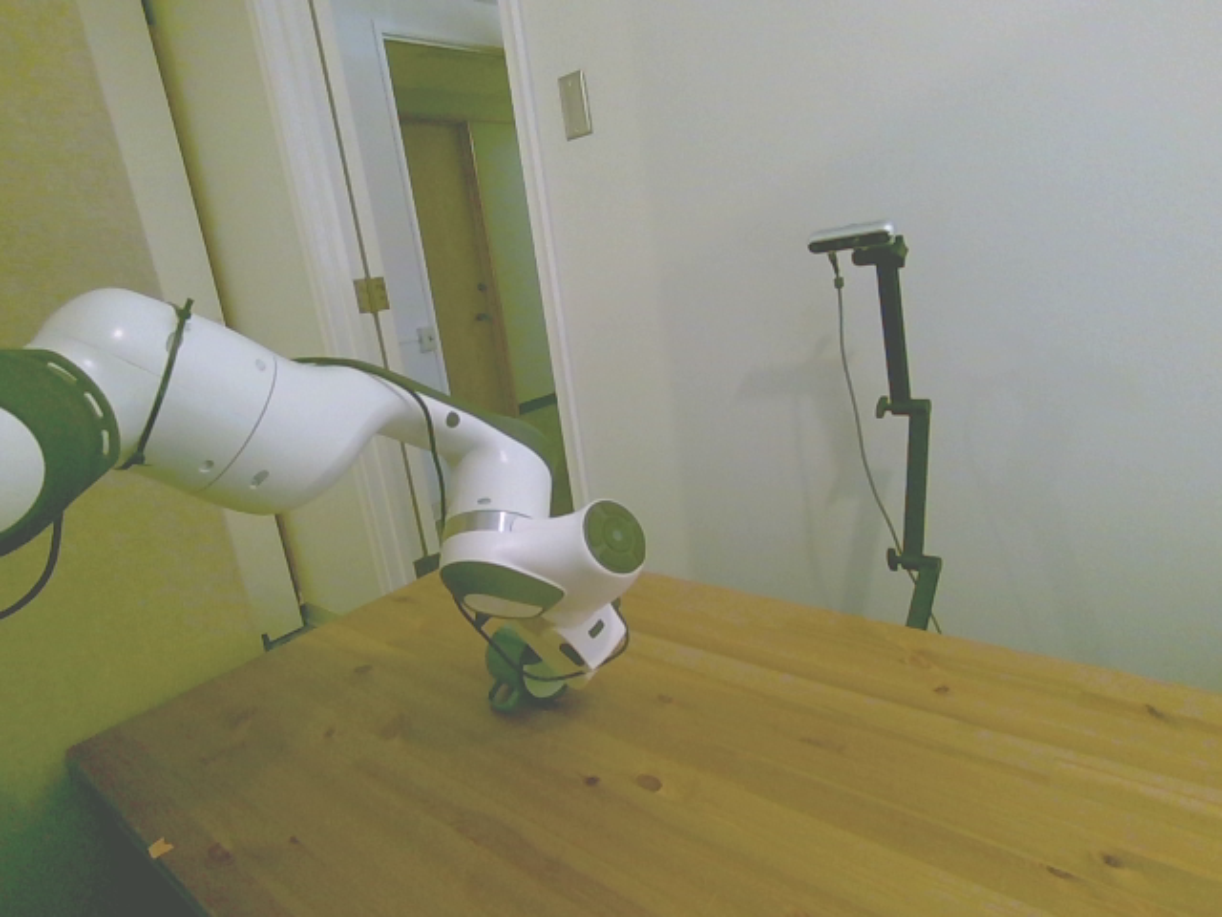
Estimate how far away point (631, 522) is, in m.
0.671
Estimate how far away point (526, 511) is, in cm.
66.5
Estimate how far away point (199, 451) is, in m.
0.454
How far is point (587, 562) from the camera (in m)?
0.637
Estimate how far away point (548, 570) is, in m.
0.644
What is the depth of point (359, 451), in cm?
54.5
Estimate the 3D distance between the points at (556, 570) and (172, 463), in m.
0.304
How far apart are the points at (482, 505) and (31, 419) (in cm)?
35.0
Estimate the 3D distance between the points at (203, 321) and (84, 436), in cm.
11.6
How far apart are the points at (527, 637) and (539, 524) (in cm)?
22.9
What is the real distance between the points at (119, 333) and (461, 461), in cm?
31.1
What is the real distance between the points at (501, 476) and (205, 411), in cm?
26.9
